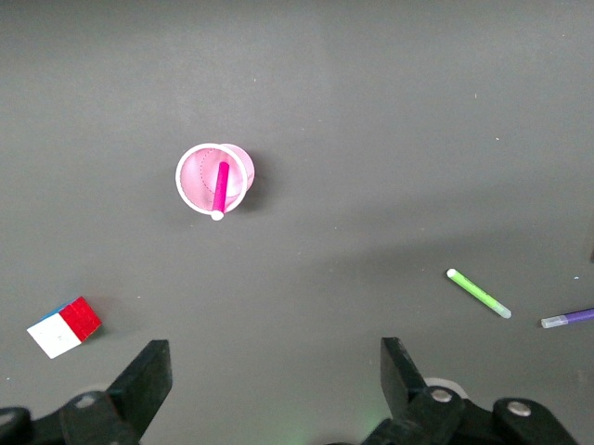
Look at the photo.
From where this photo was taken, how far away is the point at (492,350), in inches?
Approximately 24.5 inches

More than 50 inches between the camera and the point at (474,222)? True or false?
False

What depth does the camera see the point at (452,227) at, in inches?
Approximately 22.3 inches

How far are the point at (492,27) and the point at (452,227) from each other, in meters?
Approximately 0.289 meters

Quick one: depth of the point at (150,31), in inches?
Approximately 19.5 inches

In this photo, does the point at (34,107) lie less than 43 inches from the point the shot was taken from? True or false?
True

